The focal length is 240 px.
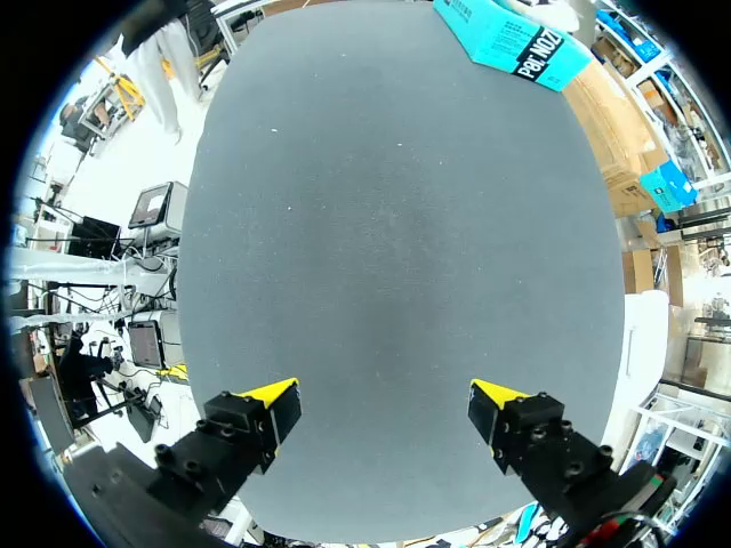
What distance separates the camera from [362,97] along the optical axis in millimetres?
241

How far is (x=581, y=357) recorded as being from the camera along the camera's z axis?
0.847 ft

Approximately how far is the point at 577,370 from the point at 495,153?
33.5 cm

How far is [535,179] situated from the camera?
255 mm

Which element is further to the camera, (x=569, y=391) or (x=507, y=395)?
(x=569, y=391)

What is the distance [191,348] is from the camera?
0.22m

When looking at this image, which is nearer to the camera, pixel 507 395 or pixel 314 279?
pixel 507 395

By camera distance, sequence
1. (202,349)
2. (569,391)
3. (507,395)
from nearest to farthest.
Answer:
(507,395)
(202,349)
(569,391)

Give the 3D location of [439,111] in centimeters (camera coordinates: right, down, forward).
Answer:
(7.8, -23.9, 24.7)

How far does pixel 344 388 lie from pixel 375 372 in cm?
3.7

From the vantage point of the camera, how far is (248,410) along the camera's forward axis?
0.207 ft

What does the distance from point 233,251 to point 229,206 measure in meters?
0.06

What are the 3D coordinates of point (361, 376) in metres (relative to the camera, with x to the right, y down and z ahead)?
(-0.020, 0.088, 0.236)

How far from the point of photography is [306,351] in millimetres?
233

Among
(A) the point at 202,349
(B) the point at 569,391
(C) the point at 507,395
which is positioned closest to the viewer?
(C) the point at 507,395

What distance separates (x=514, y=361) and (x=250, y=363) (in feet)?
1.00

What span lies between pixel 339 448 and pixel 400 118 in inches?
15.98

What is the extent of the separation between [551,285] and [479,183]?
0.523 feet

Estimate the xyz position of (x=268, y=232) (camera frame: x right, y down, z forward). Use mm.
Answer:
(-119, -63, 232)

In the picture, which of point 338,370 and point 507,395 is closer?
point 507,395

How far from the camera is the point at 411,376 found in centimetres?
24.0

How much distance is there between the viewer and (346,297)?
0.24m

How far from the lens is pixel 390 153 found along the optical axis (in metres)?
0.24
